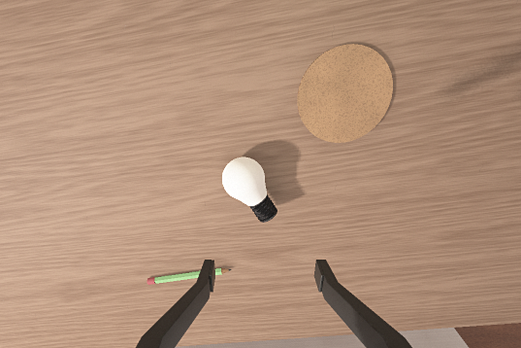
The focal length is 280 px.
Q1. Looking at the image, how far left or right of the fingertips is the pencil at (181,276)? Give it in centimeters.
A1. Left by 10.4cm.

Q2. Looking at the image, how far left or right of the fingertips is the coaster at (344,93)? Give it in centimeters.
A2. Right by 8.9cm.

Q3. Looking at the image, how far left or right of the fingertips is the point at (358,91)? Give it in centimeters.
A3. Right by 10.2cm.

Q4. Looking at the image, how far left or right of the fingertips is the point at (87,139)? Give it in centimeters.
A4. Left by 19.8cm.

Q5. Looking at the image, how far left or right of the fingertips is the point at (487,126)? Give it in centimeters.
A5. Right by 24.7cm.

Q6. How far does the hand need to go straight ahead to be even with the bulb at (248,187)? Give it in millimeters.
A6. 128mm.

